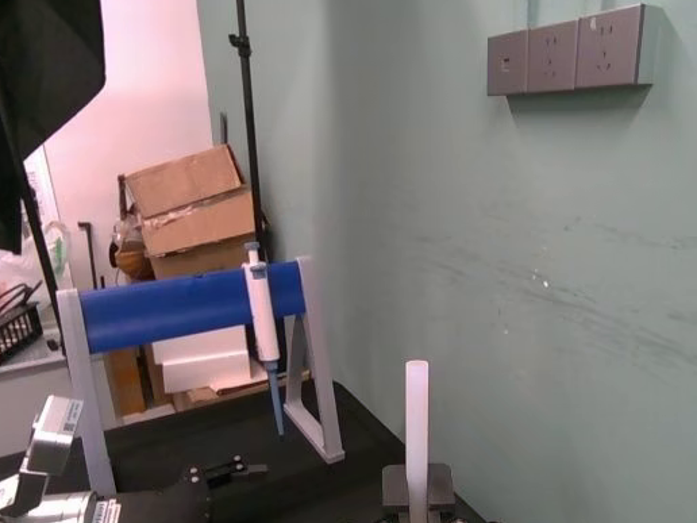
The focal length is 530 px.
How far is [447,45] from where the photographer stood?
964 millimetres

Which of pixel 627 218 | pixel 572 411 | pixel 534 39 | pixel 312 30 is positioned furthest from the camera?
pixel 312 30

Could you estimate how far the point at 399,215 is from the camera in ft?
3.958

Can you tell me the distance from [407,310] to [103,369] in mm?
781

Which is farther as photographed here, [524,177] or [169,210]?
[169,210]

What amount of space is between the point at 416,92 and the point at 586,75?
1.480 ft

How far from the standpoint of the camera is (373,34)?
119.1 centimetres

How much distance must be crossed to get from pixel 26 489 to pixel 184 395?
1500 mm

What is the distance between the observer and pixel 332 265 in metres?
1.586

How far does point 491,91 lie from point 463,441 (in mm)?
707

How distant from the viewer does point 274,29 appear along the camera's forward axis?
67.56 inches

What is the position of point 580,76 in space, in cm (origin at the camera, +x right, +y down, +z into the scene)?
(29.8, -23.9, 67.5)

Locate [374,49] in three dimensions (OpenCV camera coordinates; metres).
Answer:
(0.060, -0.468, 1.193)

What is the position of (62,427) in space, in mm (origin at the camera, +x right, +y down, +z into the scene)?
(-197, 115, 374)

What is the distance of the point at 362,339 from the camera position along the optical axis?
148.9cm

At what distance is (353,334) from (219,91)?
1.456m

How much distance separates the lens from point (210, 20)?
7.880 ft

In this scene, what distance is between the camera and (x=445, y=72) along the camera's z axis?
0.983m

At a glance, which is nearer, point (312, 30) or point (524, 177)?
point (524, 177)

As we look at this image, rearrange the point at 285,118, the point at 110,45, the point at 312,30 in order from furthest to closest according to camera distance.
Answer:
the point at 110,45, the point at 285,118, the point at 312,30

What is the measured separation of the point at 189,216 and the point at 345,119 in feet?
2.388

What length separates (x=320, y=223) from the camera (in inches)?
63.88

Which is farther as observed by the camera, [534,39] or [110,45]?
[110,45]
